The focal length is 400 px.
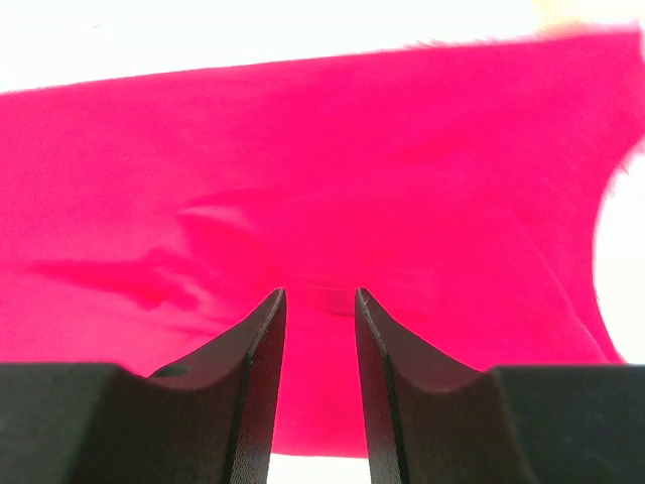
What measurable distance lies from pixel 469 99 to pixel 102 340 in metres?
0.260

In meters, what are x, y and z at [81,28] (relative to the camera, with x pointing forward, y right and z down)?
(0.249, -0.154, -0.139)

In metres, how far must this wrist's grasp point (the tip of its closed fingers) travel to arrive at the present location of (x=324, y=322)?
0.081

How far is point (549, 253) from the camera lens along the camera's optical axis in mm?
205

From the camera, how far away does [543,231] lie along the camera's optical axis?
0.205 metres

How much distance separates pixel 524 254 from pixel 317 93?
14.0 centimetres

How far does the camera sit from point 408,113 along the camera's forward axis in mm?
211

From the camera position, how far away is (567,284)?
0.205 meters

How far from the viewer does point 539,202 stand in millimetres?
204

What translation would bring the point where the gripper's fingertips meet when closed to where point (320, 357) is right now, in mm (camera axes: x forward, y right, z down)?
(77, 0, 44)

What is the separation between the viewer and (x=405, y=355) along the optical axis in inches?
3.33

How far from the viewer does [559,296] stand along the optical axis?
8.06 inches

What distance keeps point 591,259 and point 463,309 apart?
0.227 feet

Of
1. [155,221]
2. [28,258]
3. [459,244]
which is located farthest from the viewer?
[28,258]

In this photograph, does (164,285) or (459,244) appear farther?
(164,285)

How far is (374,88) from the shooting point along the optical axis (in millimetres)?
213

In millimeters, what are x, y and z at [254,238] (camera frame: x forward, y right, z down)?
(226, -39, -5)

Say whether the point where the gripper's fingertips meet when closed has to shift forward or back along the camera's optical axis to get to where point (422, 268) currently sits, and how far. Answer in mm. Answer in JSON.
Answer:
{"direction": "forward", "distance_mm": 67}

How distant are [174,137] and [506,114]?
185mm

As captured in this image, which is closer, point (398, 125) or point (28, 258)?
point (398, 125)

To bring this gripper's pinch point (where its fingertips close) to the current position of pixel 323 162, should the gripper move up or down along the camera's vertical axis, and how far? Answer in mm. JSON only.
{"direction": "up", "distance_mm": 65}

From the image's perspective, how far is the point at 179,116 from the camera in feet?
0.762

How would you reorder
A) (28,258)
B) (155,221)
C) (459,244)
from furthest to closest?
(28,258) → (155,221) → (459,244)

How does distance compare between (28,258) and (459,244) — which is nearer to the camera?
(459,244)

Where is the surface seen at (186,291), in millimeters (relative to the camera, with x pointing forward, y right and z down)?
(234, -80, 27)

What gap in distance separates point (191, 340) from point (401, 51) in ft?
0.665

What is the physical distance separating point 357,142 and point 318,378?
13.4cm
